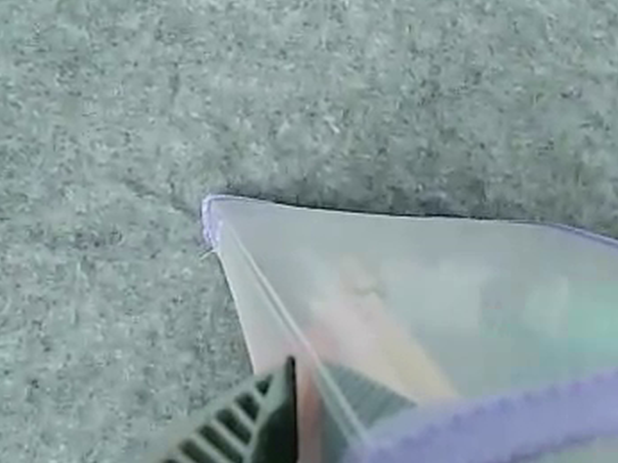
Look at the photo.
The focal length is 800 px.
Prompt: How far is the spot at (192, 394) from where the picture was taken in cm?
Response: 28.1 cm

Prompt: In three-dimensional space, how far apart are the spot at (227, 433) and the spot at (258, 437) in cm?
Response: 0.5 cm

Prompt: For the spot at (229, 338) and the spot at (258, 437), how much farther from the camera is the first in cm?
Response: 17.3 cm

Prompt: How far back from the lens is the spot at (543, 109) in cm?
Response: 32.4 cm

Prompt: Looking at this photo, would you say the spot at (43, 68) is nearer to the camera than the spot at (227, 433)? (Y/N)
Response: N

